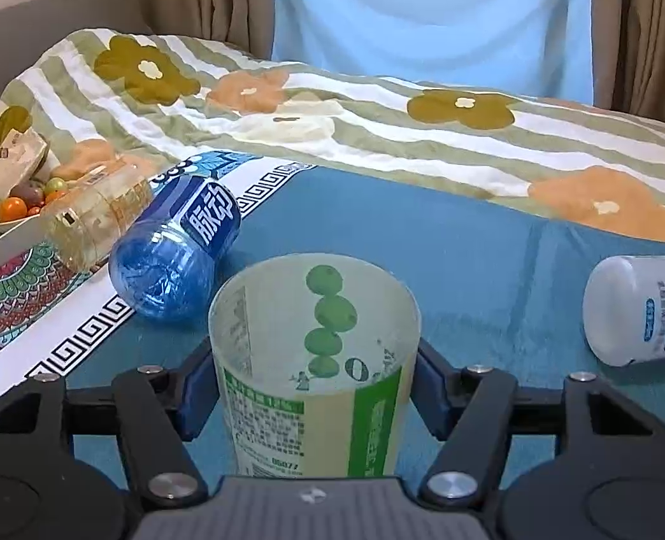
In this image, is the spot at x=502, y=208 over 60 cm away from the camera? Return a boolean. False
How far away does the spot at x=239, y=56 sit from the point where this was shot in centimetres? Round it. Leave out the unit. 145
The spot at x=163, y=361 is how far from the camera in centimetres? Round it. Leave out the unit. 26
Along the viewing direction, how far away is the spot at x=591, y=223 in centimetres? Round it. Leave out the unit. 69
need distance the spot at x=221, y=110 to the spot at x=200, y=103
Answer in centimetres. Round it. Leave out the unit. 7
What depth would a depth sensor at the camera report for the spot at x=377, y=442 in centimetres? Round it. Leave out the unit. 12
